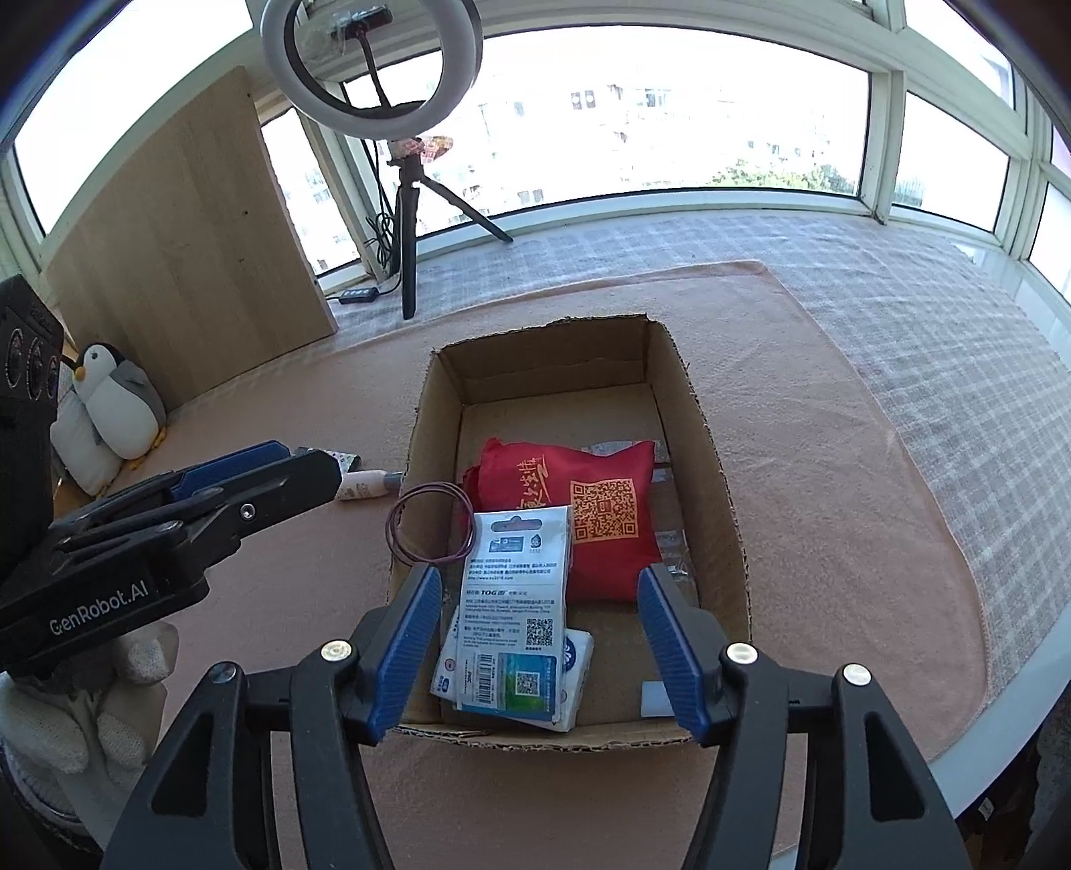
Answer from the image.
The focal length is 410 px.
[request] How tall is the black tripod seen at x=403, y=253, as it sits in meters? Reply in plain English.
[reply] I'd say 0.170 m.
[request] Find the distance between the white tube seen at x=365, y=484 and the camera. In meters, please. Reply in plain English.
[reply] Its depth is about 0.301 m.
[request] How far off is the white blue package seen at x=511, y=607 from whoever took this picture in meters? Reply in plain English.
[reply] It's 0.196 m away.
